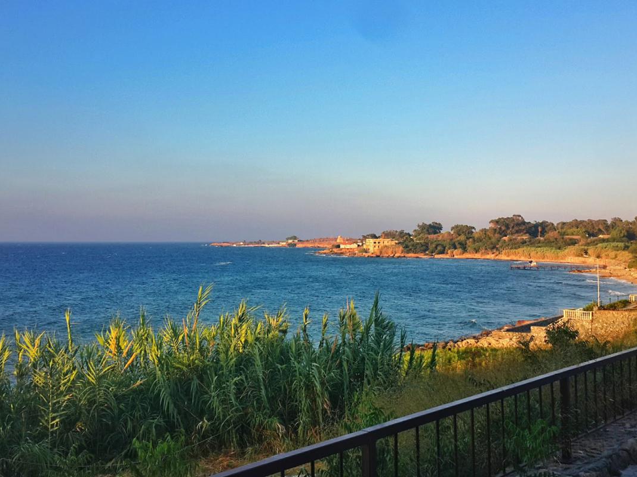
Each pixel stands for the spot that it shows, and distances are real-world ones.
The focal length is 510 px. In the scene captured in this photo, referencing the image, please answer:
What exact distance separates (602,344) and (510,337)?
23285mm

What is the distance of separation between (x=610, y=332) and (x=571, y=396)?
1331 cm

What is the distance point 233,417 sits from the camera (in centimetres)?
885

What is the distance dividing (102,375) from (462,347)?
24067 millimetres

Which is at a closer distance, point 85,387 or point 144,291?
point 85,387

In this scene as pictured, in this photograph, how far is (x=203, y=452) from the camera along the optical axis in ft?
28.5

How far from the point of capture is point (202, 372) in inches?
386

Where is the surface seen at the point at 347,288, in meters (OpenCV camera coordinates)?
(4.36, 7.57, 75.88)

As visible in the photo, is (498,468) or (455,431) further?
(498,468)

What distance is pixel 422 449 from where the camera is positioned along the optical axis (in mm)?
4787

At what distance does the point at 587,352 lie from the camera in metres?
7.89

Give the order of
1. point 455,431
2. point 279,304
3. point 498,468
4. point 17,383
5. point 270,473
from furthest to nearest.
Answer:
1. point 279,304
2. point 17,383
3. point 498,468
4. point 455,431
5. point 270,473

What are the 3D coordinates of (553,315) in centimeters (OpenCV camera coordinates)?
(2369, 782, 5151)

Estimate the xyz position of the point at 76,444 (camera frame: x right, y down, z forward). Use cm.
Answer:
(-382, 327, 797)

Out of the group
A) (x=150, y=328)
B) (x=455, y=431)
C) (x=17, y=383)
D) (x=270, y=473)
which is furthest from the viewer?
(x=150, y=328)

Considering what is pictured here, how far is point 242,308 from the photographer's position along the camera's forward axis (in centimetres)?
1111

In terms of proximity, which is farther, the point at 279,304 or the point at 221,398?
the point at 279,304

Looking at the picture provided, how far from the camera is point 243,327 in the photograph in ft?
34.5

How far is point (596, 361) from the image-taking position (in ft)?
15.8

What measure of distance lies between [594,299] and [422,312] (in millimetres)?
24117

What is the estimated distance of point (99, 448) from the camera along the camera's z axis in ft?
28.5

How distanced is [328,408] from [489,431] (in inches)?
210

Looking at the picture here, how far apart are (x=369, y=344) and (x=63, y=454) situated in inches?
228
